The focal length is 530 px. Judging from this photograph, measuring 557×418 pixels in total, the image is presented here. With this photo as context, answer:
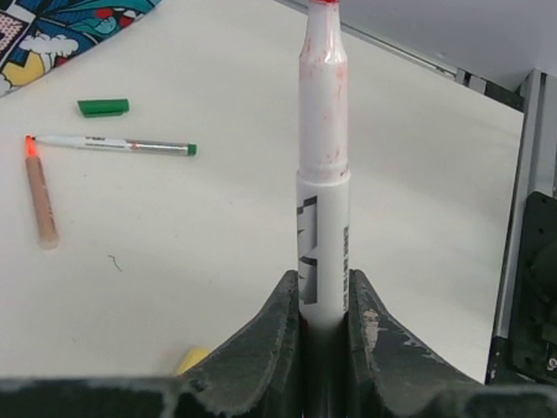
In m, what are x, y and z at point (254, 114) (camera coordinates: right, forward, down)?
(-0.022, 0.520, -0.092)

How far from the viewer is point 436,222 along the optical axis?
494mm

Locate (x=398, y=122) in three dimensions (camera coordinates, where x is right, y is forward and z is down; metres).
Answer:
(0.127, 0.553, -0.091)

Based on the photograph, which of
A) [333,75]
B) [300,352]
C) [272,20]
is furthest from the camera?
[272,20]

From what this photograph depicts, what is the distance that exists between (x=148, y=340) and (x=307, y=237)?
0.321 meters

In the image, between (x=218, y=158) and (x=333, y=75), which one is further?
(x=218, y=158)

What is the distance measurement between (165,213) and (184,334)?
10.4 cm

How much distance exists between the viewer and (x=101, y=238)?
16.77 inches

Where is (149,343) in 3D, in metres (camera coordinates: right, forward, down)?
(-0.091, 0.390, 0.096)

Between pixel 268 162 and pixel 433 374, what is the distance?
1.392 ft

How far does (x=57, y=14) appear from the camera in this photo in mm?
512

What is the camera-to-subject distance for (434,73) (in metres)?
0.606

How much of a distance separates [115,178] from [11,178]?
76mm

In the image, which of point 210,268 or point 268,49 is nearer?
point 210,268

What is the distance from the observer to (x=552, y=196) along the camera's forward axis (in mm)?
541

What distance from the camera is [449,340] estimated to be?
43.3 cm

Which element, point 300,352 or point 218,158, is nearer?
point 300,352

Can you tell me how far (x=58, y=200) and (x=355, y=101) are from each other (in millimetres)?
299

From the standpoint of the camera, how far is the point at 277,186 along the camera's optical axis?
481 mm

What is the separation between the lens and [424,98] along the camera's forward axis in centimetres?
58.1

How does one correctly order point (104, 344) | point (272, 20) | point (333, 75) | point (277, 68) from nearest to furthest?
point (333, 75)
point (104, 344)
point (277, 68)
point (272, 20)

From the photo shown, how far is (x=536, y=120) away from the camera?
1.967 feet

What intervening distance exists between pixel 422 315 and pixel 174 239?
21.4 centimetres
